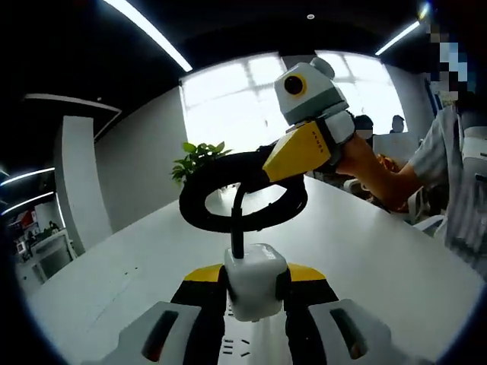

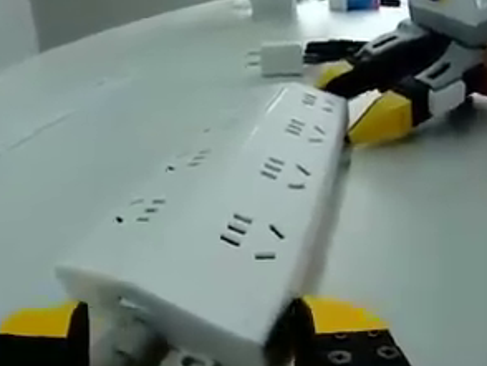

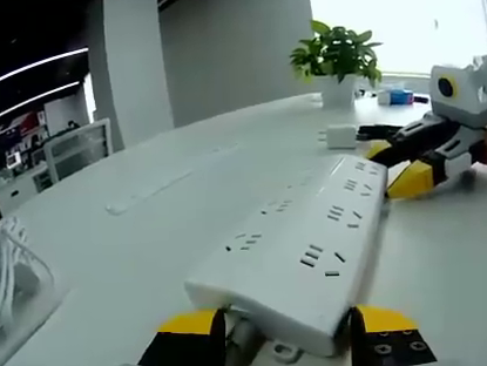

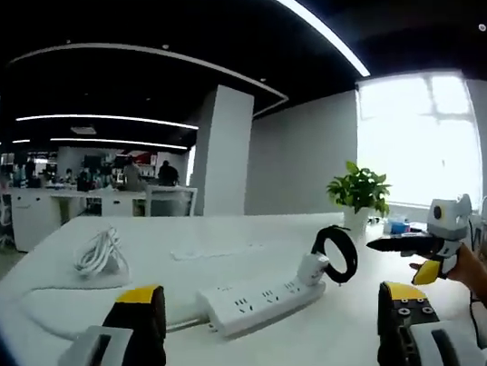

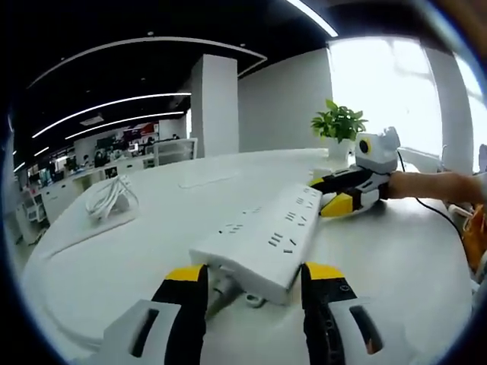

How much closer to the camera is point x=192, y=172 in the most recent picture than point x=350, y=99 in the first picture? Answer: 1.378 metres.
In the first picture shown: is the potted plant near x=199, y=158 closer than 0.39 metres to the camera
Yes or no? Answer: No.
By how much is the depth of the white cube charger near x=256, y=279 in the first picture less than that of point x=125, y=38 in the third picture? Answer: 2.149 metres.
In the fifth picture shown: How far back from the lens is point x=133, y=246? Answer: 0.157 metres.
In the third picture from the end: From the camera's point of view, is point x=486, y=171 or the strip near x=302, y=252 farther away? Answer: Point x=486, y=171.
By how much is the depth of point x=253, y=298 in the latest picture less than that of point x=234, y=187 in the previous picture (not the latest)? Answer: 2.998 metres.
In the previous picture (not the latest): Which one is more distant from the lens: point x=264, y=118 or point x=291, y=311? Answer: Point x=264, y=118.
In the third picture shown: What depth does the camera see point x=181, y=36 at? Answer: 2.951 metres.
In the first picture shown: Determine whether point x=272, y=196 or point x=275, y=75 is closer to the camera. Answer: Point x=272, y=196.
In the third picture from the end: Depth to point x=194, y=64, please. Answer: 3.004 metres.
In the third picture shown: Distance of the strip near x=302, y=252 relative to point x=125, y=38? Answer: 3.029 metres.
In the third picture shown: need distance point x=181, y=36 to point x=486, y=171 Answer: 3.604 metres.
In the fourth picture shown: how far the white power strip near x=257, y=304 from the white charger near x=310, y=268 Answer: 0.109 metres.
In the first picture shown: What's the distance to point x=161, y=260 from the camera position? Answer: 0.318 metres.
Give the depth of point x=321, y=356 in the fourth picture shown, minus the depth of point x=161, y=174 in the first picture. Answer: -2.127 metres.
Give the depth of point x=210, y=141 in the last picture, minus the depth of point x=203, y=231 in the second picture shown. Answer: 2.521 metres.
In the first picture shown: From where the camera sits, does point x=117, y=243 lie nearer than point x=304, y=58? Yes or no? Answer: Yes.
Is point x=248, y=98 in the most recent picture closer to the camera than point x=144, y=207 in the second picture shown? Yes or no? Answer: No.
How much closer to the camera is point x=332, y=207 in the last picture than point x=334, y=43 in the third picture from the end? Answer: 0.616 metres.
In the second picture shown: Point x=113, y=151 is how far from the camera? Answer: 0.262 metres.
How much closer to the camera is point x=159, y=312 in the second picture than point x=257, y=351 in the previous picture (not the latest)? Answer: 0.044 metres.
